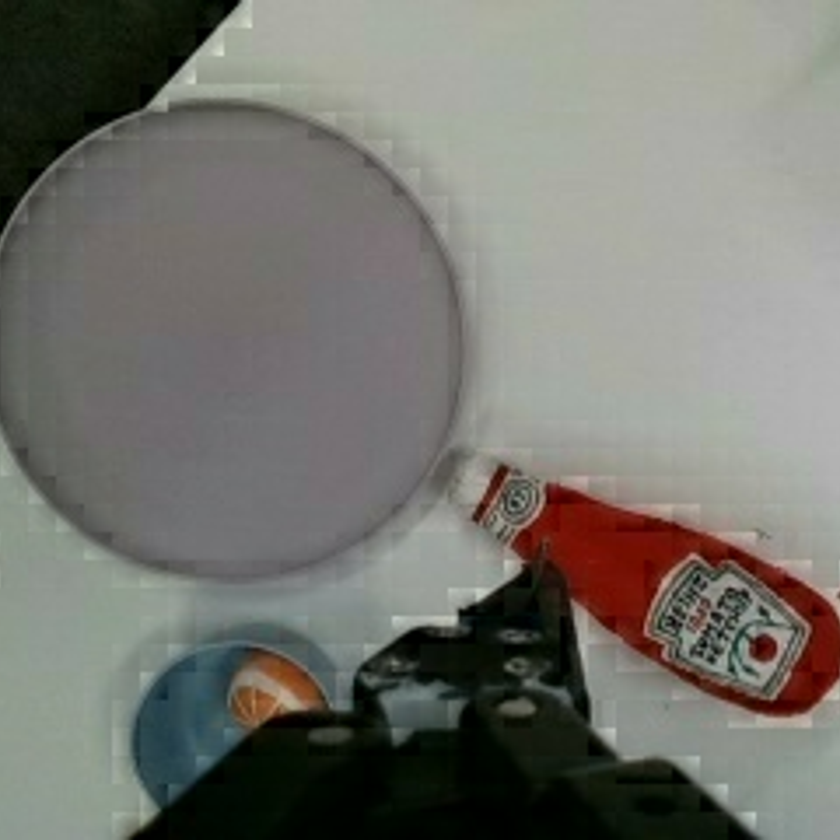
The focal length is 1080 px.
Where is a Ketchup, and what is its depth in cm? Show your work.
Pixel: (705, 603)
Endpoints: (457, 487), (839, 678)
Apparent size = sqrt((839 - 457)^2 + (678 - 487)^2) = 427 px
Physical size: about 21.3 cm
Depth = focal length * physical size / apparent size = 1080 * 21.3 / 427 = 53.9 cm
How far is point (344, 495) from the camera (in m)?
0.566
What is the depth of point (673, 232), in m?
0.584
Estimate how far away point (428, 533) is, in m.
0.578
